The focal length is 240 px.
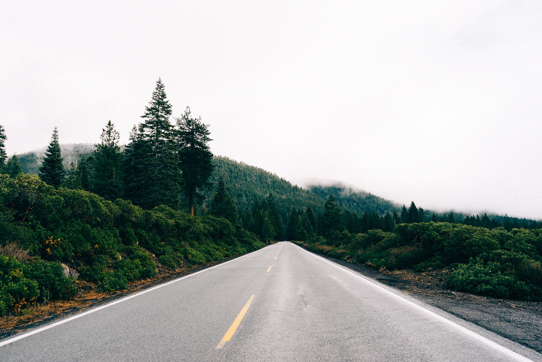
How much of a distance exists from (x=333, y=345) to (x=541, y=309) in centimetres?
578

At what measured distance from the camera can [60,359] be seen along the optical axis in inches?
134

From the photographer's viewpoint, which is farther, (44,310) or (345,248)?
(345,248)

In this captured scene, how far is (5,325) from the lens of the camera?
16.7ft

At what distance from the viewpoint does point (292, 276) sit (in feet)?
34.7

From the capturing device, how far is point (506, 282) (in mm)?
6961

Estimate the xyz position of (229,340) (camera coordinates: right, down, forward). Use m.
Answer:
(-0.65, 2.48, 3.80)

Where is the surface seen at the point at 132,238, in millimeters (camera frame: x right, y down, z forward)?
(-7306, 3014, 12891)

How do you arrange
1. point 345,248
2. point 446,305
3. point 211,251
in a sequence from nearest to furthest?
point 446,305, point 211,251, point 345,248

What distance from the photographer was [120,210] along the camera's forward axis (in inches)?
507

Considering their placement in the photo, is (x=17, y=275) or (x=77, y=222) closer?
(x=17, y=275)

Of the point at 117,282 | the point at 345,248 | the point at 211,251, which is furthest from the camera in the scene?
the point at 345,248

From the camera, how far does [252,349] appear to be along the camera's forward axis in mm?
3479

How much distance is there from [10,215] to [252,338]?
890cm

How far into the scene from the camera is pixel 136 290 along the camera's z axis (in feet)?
27.6

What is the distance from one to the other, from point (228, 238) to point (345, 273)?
2127 cm

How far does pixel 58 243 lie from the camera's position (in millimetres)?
8320

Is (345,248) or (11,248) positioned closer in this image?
(11,248)

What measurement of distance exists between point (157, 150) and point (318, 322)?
26797 mm

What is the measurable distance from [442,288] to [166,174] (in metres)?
25.7

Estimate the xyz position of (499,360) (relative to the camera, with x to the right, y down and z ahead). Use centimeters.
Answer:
(293, 230, 313)

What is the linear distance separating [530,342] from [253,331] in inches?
171

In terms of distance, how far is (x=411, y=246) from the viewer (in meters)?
13.4
